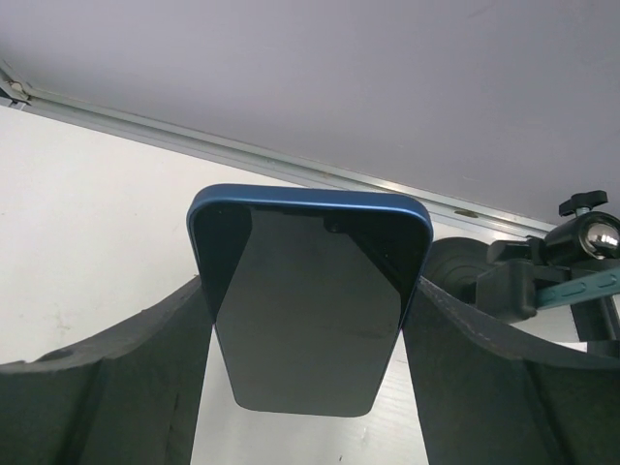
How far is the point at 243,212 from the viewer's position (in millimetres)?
101

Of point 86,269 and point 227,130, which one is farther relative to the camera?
point 227,130

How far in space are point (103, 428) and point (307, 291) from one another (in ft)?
0.220

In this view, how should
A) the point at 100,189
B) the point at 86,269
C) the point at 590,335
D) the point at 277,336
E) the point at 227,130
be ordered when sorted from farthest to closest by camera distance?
the point at 227,130 → the point at 100,189 → the point at 86,269 → the point at 590,335 → the point at 277,336

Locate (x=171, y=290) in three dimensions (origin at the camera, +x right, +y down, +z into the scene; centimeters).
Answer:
(-12.7, 4.8, 34.5)

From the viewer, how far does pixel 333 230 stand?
103mm

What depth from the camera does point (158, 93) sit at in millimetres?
403

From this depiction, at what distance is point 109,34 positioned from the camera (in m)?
0.341

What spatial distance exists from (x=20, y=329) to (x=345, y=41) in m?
0.366

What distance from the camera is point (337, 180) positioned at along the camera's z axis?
0.420 m

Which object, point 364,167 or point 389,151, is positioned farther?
point 364,167

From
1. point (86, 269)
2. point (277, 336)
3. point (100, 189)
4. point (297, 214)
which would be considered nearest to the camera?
point (297, 214)

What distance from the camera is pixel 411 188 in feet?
1.372

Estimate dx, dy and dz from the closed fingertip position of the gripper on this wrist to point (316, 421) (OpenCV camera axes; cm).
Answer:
(0.6, 13.2, 15.5)

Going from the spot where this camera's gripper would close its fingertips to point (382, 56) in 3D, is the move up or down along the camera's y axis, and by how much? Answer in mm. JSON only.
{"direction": "up", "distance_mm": 152}

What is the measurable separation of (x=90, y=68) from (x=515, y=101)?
41.1 cm

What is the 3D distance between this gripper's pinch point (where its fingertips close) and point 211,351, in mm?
211

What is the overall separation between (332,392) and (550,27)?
243mm

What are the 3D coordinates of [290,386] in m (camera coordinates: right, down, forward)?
(-0.010, 0.067, 0.171)

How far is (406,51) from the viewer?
10.59 inches

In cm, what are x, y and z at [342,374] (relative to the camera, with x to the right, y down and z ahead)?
(1.3, 5.8, 16.0)

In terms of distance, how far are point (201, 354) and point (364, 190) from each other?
317 mm

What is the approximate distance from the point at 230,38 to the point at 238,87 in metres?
0.056

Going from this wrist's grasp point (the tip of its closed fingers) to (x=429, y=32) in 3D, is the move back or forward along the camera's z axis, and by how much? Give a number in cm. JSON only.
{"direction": "forward", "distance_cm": 10.0}

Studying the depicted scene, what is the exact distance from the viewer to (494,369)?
0.235 feet

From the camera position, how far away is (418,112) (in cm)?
31.9

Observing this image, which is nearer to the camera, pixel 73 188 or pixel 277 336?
pixel 277 336
